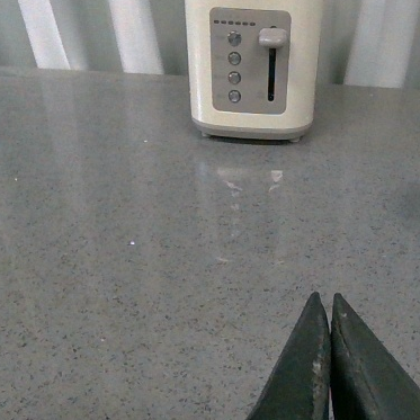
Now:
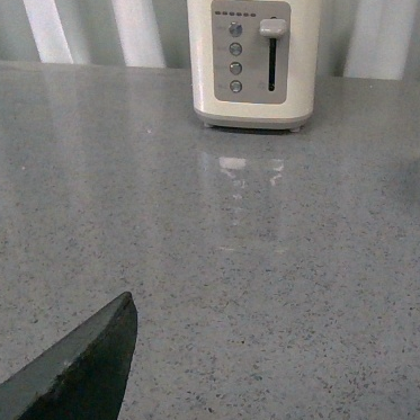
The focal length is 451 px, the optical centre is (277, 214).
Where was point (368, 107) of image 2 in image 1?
[369, 116]
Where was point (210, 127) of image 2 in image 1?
[207, 137]
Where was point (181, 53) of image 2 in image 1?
[180, 59]
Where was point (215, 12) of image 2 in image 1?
[214, 21]
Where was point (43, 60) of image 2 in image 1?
[39, 65]
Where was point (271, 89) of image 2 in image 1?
[271, 99]
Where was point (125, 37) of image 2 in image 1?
[123, 43]
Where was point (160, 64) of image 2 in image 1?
[158, 71]
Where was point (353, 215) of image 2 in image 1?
[353, 231]
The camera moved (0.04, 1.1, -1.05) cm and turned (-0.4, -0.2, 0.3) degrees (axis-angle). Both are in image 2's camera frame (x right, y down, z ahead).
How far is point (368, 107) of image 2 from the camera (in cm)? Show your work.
In image 1: (369, 116)
Lens distortion: small
Without the rotation = (369, 116) rotated by (0.4, 0.2, -0.3) degrees = (370, 112)
Shift in y = 112 − 107 = 5 px, too small to triangulate
Depth ≈ 67.1 cm
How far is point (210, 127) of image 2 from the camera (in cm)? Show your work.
In image 1: (207, 137)
Lens distortion: small
Without the rotation = (207, 137) rotated by (0.4, 0.2, -0.3) degrees = (208, 134)
Shift in y = 134 − 127 = 7 px, too small to triangulate
Depth ≈ 57.6 cm
